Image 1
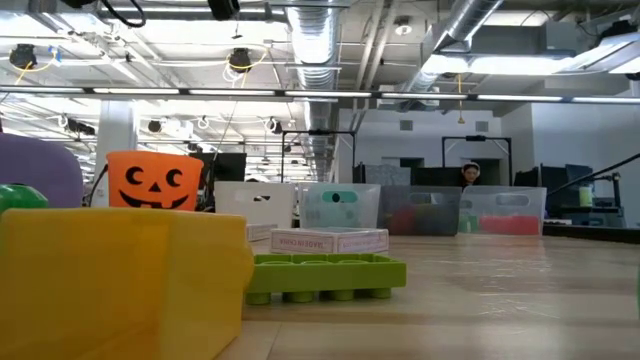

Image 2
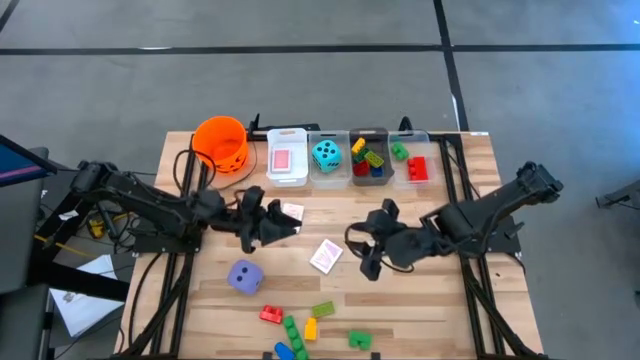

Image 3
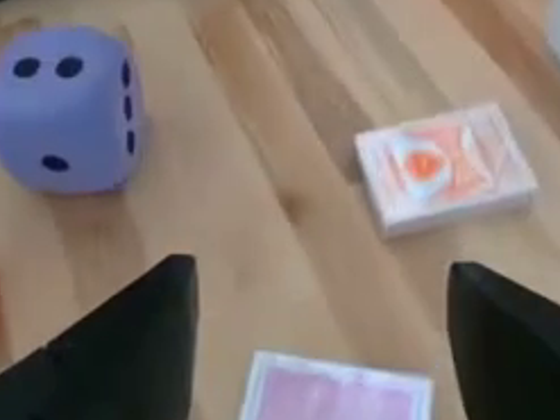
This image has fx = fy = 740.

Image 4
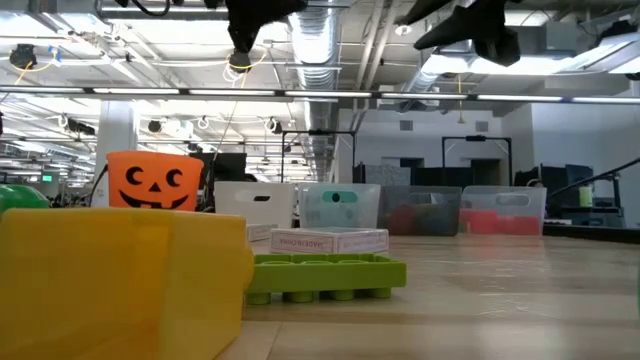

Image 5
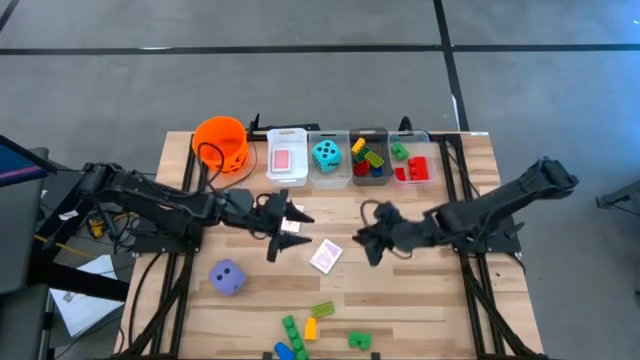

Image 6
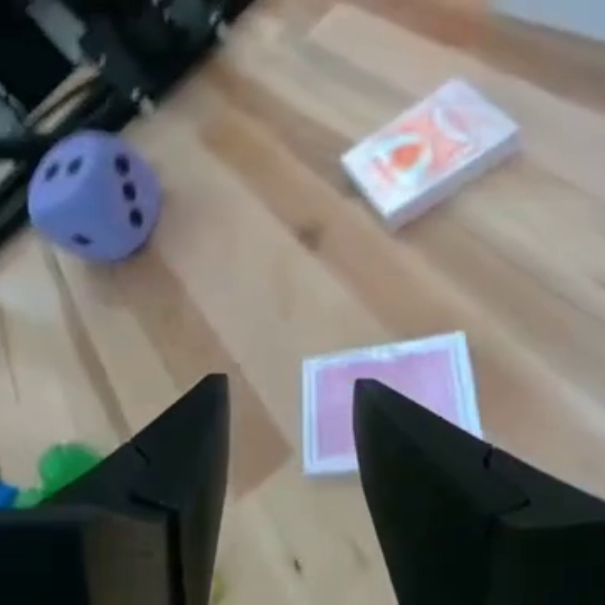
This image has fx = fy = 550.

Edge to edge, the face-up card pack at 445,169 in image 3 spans 93 mm.
